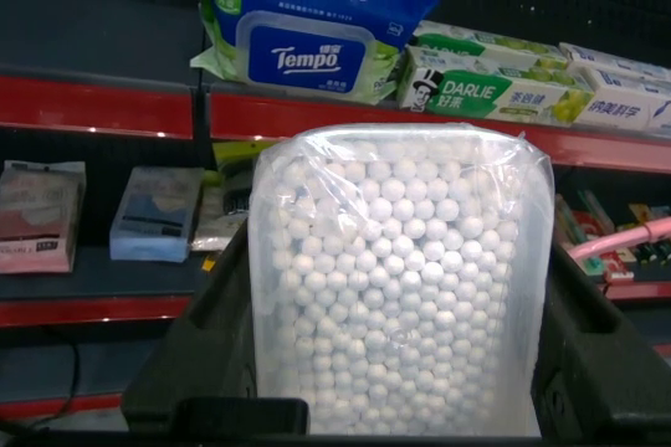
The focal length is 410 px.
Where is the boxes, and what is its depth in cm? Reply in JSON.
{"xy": [492, 86], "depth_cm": 42.1}
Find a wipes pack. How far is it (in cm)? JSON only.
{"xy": [306, 50], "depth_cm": 34.4}
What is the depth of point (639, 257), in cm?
99.5
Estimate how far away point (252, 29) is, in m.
0.327
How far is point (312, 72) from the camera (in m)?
0.365
